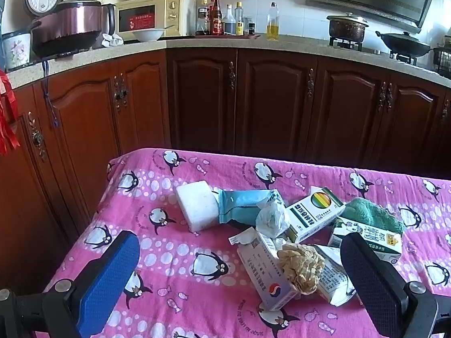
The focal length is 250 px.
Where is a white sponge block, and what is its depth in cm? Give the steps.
Pixel: (197, 200)
Edge pixels: (182, 211), (215, 198)
Apparent size = √((215 - 182)² + (211 - 198)²) = 35 px
True size ≈ 6.1 cm
Depth = focal length × true size / apparent size = 250 × 6.1 / 35 = 43.6 cm
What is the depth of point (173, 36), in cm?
132.0
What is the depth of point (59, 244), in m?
0.64
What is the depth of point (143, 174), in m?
0.48
